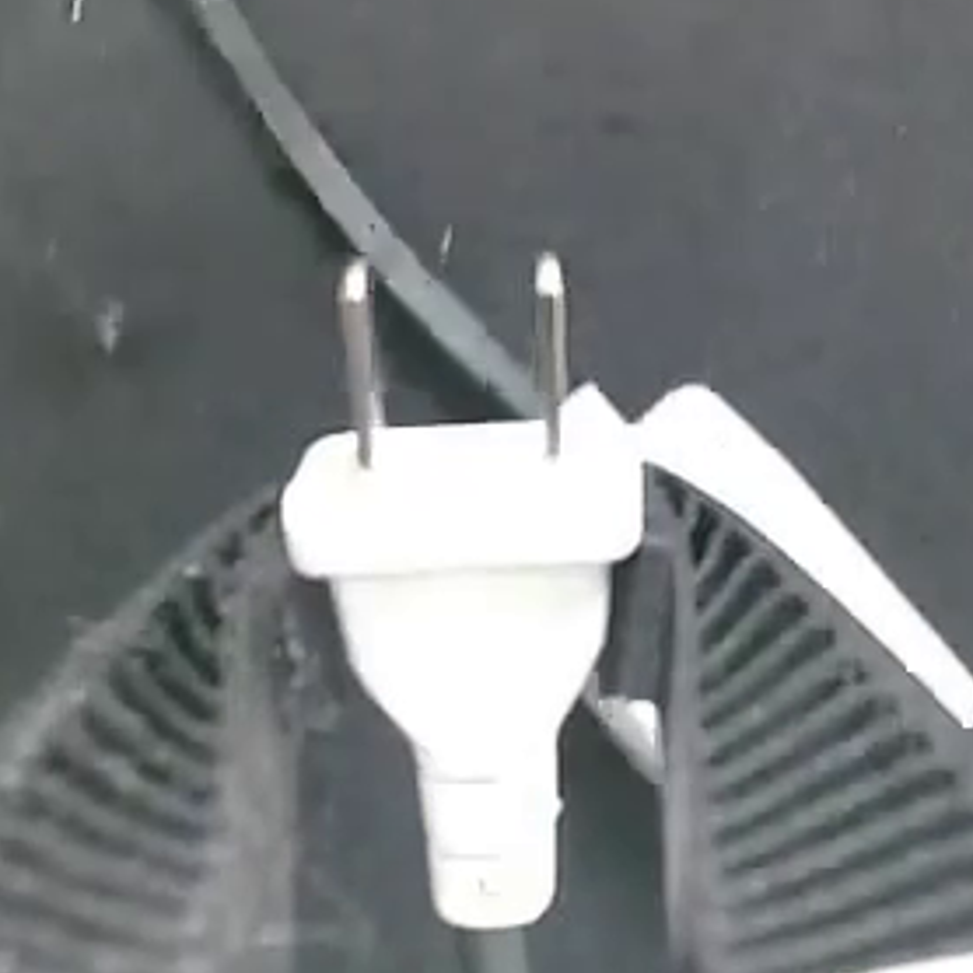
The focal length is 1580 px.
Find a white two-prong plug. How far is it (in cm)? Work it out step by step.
Location: (470, 544)
Opposite edges: (288, 539), (608, 616)
Span in pixels = √((608 − 288)² + (616 − 539)²) = 329 px
Real span ≈ 2.4 cm
Depth = focal length × real span ÷ span in pixels = 1580 × 2.4 ÷ 329 = 11.5 cm
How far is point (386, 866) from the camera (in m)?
0.17
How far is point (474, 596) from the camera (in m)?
0.11
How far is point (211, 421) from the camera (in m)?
0.18
